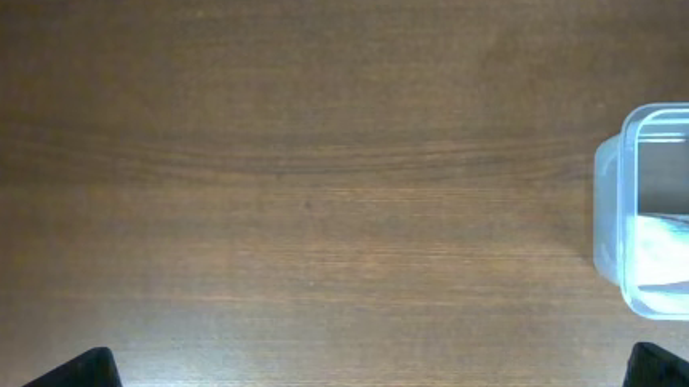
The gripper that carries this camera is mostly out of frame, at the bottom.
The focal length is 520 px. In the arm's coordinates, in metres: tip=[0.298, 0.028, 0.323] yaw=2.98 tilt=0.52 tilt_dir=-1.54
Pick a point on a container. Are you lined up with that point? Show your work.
Container: pixel (657, 168)
Spot straight below the gripper: (420, 254)
Offset right in the image ≈ 0.188 m
Offset up in the image ≈ 0.072 m
Image right, in the arm's axes = (cos(yaw), sin(yaw)) = (cos(2.98), sin(2.98)) = (-0.987, 0.161)
Image up, in the arm's axes = (-sin(yaw), cos(yaw)) = (-0.161, -0.987)
Move = offset right × image right + offset up × image up = 0.188 × (-0.987, 0.161) + 0.072 × (-0.161, -0.987) = (-0.197, -0.041) m
Goal = tip + move = (0.298, 0.028) + (-0.197, -0.041) = (0.101, -0.013) m
Length of the move = √((-0.197)² + (-0.041)²) = 0.201 m
Lined up (within 0.02 m)? 0.201 ≥ 0.02, so no
